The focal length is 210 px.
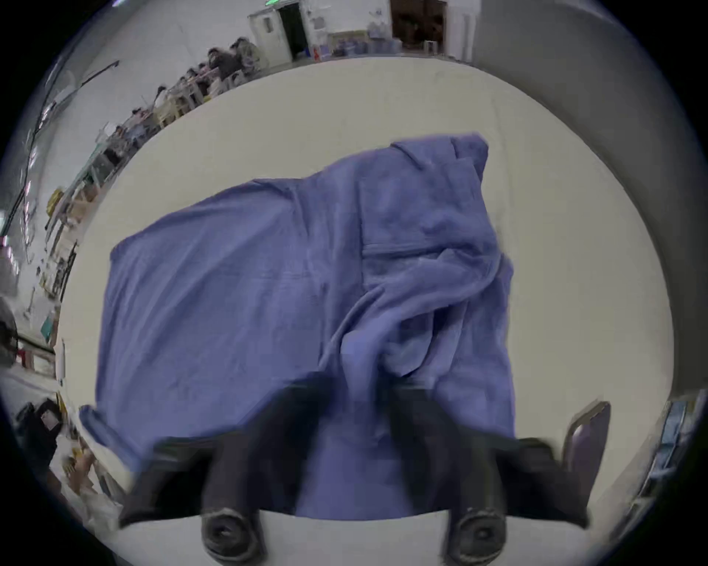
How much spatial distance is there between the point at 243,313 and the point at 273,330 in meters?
0.040

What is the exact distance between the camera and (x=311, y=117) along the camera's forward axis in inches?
10.62

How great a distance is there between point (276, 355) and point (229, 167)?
266 millimetres

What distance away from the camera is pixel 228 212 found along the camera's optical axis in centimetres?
23.4

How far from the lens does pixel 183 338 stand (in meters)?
0.185

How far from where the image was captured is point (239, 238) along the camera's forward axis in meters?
0.215

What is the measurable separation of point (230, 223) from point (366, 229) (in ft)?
0.567

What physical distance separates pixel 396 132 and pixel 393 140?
0.080 feet

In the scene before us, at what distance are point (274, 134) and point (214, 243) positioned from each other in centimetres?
19.5

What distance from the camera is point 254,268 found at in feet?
0.673

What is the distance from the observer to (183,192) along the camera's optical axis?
0.785 feet

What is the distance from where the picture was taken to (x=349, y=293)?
0.583ft

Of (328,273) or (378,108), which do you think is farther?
(378,108)

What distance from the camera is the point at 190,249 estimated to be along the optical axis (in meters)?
0.221

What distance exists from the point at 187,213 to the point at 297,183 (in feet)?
0.613

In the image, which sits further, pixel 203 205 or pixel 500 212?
pixel 203 205

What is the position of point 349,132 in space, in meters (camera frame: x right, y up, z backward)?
(-0.006, 0.202, -0.234)

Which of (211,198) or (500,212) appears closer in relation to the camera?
(500,212)

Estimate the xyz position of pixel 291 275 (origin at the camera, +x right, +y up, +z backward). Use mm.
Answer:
(-61, 8, -199)

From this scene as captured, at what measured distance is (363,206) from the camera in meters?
0.195

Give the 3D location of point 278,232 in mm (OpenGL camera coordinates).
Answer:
(-83, 56, -216)
